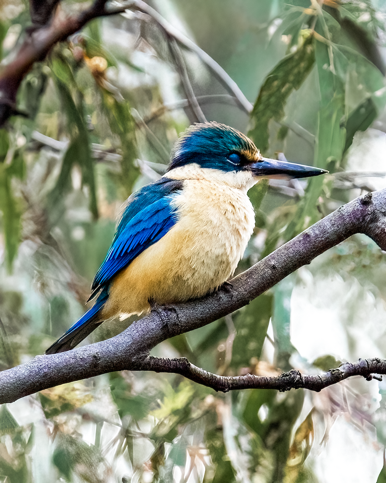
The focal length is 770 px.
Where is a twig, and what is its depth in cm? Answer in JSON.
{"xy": [185, 104], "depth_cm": 58.2}
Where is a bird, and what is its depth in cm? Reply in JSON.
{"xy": [183, 227], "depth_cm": 39.4}
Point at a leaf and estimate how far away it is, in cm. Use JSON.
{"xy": [74, 149], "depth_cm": 55.5}
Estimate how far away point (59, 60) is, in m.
0.555
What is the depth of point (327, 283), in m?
0.524
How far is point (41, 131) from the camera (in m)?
0.605
